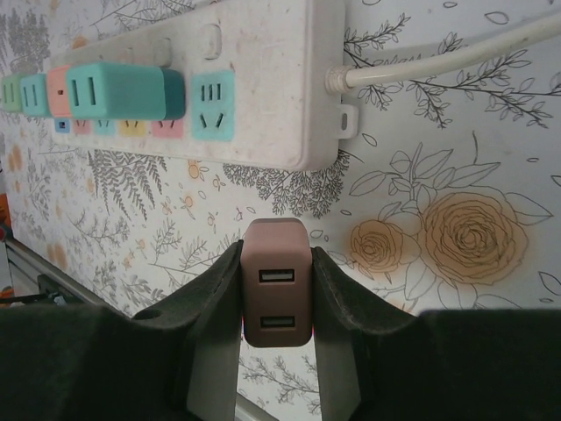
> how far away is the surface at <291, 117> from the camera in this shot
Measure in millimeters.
146
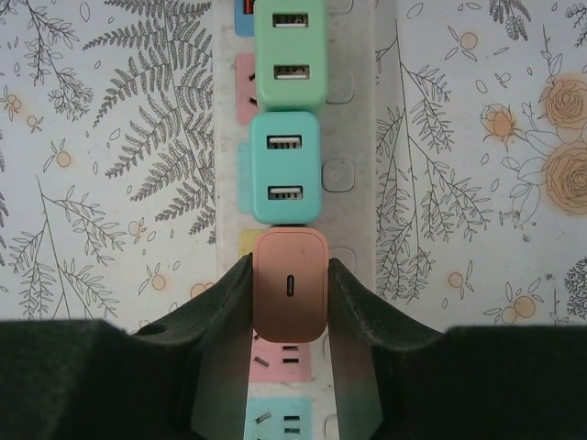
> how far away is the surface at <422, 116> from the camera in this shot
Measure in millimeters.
200
